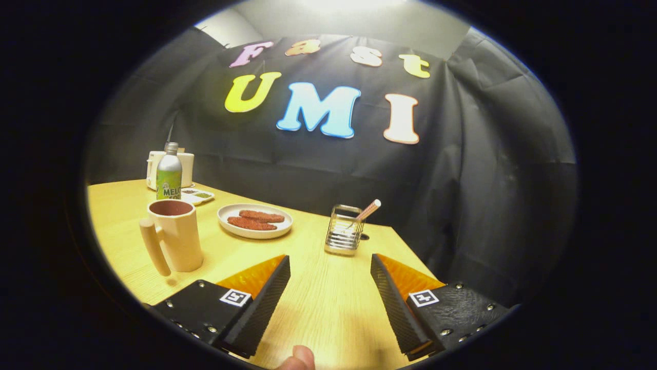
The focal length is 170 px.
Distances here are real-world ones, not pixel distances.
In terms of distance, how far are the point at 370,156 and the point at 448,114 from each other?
50.5cm

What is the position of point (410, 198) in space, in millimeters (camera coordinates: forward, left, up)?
(662, -322, -35)

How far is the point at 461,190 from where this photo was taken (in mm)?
540

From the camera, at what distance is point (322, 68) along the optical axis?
0.622 metres

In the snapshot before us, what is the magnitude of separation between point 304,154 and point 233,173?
0.353m

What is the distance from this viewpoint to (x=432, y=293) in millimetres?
65

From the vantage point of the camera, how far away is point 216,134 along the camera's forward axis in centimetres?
65.8

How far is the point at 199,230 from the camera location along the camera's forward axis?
0.926 feet

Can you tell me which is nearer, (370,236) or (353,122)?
(370,236)

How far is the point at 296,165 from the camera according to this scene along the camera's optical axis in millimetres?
660

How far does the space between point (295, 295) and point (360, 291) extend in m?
0.103

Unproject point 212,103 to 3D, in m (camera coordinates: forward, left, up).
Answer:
(0.642, 0.705, 0.582)

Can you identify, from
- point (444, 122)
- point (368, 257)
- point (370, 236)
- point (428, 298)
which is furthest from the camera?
point (444, 122)

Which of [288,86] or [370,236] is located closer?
[370,236]

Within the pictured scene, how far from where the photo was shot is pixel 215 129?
656 millimetres

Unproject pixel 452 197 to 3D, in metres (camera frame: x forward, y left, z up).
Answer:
(0.583, -0.500, -0.029)

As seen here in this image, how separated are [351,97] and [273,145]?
1.363 feet

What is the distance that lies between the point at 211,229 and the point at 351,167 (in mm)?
542

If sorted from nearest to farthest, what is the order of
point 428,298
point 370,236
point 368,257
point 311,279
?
point 428,298
point 311,279
point 368,257
point 370,236

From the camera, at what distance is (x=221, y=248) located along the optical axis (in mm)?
249

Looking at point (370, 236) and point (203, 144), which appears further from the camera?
point (203, 144)

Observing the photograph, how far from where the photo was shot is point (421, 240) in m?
0.670

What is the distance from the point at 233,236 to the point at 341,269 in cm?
24.4
